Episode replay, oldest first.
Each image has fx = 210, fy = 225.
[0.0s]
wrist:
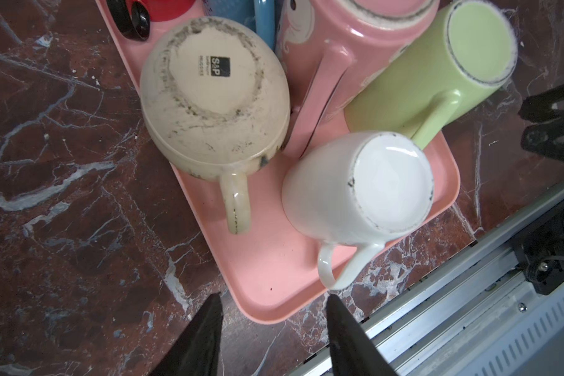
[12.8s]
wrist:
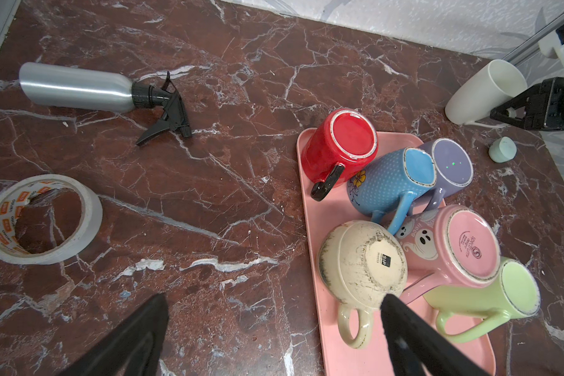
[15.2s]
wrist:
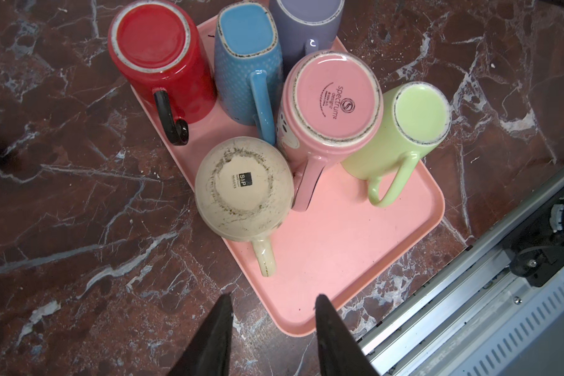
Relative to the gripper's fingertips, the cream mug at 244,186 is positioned 3 cm to the left, 1 cm up and 10 cm forward.
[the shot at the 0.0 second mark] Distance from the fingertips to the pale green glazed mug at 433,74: 17 cm.
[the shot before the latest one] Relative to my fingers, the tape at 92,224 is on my left.
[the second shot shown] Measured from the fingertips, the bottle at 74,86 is 35 cm away.
